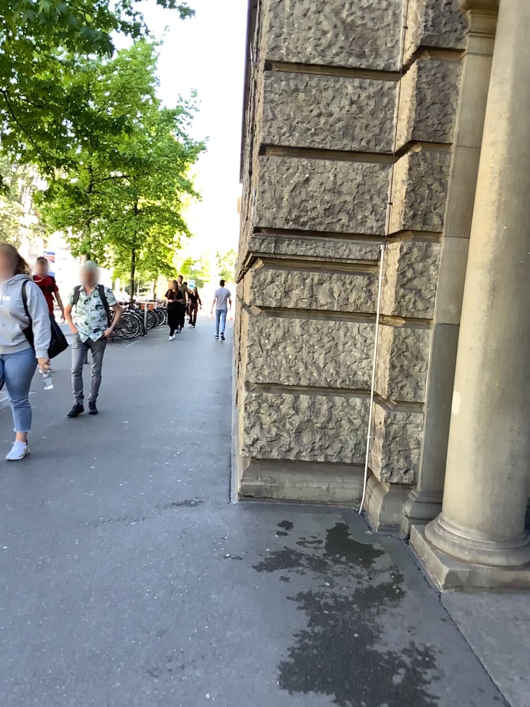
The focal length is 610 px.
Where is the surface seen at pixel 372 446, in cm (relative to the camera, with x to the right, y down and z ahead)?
(69, 60, 396)

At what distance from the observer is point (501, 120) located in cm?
302

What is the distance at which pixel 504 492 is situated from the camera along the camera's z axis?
3.05 meters

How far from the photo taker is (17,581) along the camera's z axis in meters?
2.84

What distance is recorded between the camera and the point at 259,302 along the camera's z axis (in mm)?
3966

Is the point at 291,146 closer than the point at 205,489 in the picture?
Yes

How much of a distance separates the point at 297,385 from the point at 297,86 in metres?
1.91

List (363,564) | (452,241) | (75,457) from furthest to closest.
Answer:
(75,457) > (452,241) > (363,564)

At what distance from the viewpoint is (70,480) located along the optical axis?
4234 mm

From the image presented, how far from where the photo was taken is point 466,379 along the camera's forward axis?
3.17 m

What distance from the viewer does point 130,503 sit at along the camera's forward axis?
3.89 metres

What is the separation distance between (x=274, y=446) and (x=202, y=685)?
2014 millimetres

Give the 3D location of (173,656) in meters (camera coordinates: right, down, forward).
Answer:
(-0.35, 1.17, 2.36)

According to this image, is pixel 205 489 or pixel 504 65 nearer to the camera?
pixel 504 65

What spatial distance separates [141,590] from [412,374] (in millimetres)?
1945

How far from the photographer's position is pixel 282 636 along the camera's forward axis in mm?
2551

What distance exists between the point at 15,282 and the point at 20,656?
2934 mm

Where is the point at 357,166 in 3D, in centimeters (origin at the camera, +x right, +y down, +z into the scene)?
(59, -119, 393)

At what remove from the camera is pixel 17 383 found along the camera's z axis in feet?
15.2

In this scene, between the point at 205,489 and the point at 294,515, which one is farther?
the point at 205,489

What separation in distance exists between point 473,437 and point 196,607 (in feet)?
5.24

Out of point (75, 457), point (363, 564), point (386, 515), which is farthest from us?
point (75, 457)

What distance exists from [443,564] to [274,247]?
83.0 inches
